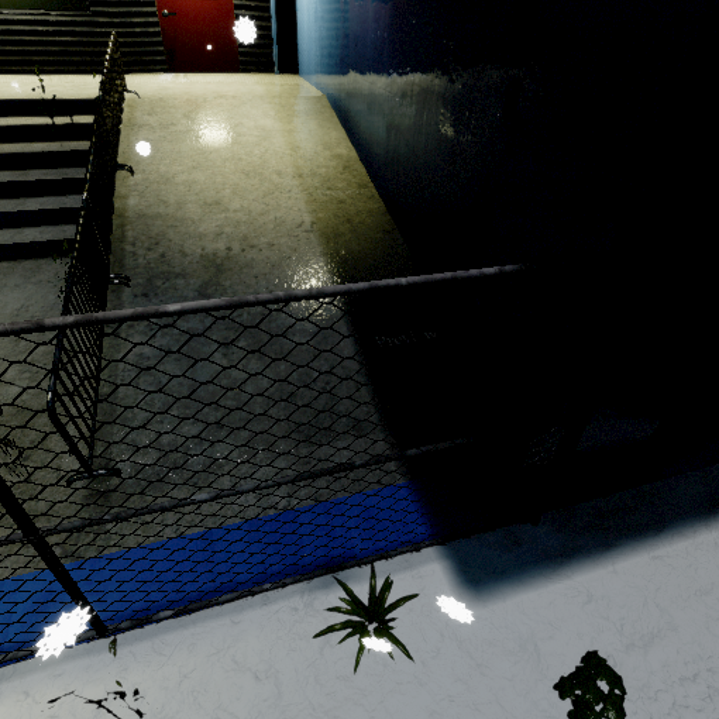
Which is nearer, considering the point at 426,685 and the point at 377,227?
the point at 426,685

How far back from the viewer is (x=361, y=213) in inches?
225

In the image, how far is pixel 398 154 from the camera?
5.18 meters

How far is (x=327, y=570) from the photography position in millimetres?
2896

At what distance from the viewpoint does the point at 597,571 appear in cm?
305

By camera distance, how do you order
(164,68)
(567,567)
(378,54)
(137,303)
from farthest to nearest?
1. (164,68)
2. (378,54)
3. (137,303)
4. (567,567)

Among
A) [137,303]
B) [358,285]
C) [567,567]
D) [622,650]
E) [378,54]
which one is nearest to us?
[358,285]

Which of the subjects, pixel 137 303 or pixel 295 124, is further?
pixel 295 124

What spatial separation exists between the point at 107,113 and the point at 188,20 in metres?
5.23

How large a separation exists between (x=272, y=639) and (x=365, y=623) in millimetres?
537

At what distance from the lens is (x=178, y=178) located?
19.0 feet

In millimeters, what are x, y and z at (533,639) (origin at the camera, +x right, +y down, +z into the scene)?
(1003, 1601, 2734)

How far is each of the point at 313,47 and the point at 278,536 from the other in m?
8.61

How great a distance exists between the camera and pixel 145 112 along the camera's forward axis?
22.3 ft

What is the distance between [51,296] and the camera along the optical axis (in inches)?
204

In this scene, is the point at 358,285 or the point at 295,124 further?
the point at 295,124

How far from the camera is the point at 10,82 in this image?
7686 mm

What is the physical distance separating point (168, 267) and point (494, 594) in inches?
166

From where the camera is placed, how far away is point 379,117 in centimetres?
553

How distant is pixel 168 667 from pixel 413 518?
1676 mm

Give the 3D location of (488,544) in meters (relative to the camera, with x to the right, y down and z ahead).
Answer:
(0.87, 1.24, 3.15)

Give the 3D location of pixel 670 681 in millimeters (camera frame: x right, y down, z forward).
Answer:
(1686, 1735, 2596)

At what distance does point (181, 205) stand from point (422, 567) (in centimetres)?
483
